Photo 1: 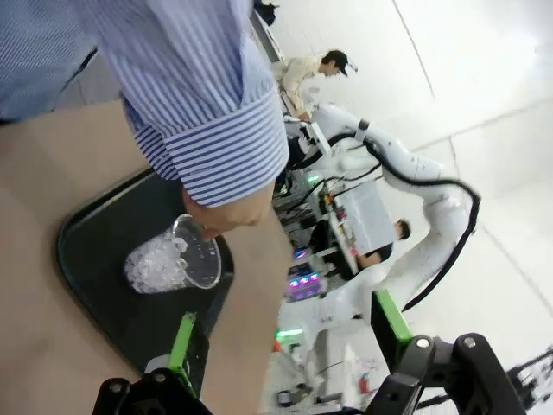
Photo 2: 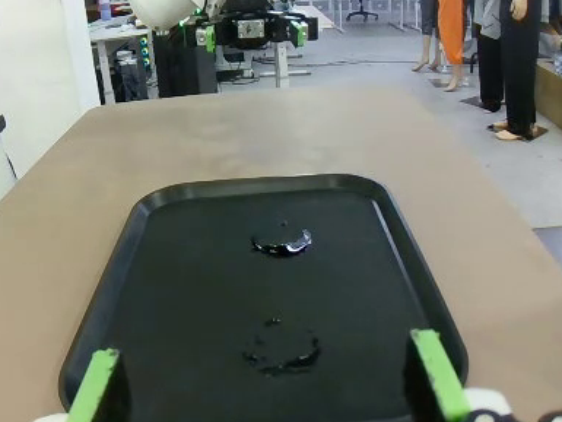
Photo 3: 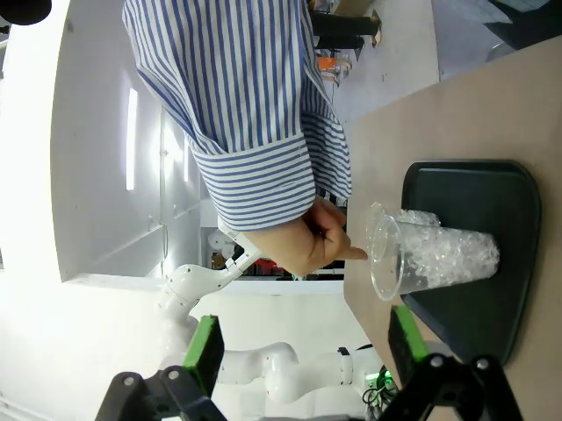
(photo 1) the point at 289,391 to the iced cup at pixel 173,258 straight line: 0.71 m
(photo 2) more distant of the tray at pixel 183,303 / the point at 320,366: The tray at pixel 183,303
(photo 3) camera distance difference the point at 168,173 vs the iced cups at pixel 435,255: 3.58 m
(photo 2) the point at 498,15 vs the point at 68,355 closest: The point at 68,355
